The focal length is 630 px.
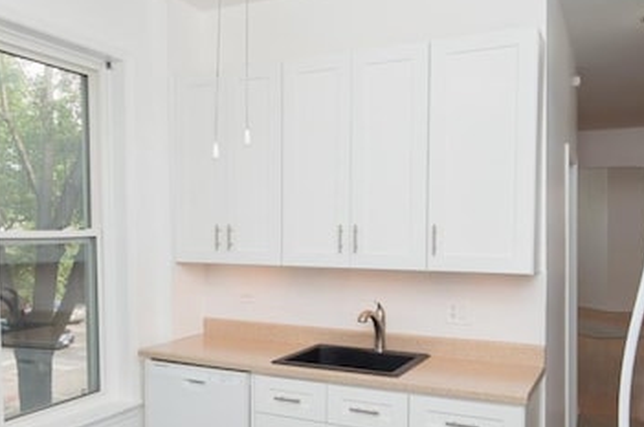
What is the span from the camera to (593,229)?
890 cm

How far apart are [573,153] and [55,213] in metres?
3.44

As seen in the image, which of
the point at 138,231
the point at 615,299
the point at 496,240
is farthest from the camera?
the point at 615,299

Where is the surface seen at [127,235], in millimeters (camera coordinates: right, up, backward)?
(-1015, -117, -3201)

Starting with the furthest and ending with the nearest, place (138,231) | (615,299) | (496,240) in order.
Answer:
(615,299) → (138,231) → (496,240)

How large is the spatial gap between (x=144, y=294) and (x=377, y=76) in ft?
5.35

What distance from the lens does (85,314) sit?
3092 millimetres

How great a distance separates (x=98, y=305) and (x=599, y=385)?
4840 mm

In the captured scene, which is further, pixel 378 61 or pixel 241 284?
pixel 241 284

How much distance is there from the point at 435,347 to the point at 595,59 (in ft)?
9.60

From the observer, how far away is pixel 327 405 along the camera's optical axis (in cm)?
270

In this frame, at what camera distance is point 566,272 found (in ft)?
13.6

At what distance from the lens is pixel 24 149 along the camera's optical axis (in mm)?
2768

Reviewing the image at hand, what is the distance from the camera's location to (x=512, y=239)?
271 centimetres

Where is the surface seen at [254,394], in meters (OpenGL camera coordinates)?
(-0.32, -0.84, -2.85)

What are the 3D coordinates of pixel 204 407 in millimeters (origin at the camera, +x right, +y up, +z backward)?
(-567, -938, -2947)

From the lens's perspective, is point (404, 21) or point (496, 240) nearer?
point (496, 240)

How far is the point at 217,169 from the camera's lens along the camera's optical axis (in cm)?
330

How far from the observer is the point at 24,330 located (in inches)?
108

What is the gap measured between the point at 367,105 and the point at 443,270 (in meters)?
0.83

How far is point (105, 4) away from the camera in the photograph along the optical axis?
3.08 m

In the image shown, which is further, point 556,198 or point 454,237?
point 556,198

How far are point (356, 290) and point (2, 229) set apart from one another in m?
1.76
